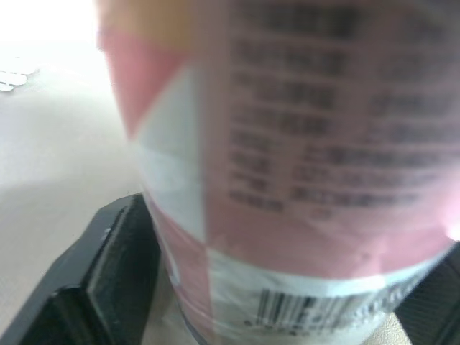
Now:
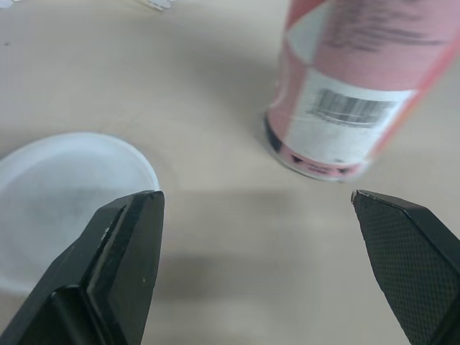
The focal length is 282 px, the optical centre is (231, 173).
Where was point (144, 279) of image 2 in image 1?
on the gripper
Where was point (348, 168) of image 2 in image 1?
out of view
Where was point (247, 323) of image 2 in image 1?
out of view
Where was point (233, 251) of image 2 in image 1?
out of view
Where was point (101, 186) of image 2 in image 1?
out of view
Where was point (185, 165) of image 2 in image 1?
out of view
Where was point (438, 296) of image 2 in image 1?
on the gripper
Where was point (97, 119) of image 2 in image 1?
out of view
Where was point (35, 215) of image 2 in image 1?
out of view
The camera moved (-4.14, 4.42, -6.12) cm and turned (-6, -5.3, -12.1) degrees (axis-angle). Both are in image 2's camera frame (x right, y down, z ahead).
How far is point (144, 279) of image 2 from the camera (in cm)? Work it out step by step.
Match in image 1: it moves with the camera, so can't triangulate
Depth by eye ≈ 7.2 cm
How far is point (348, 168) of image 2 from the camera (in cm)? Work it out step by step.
Match in image 1: out of view, so can't triangulate
Depth by eye ≈ 13.0 cm
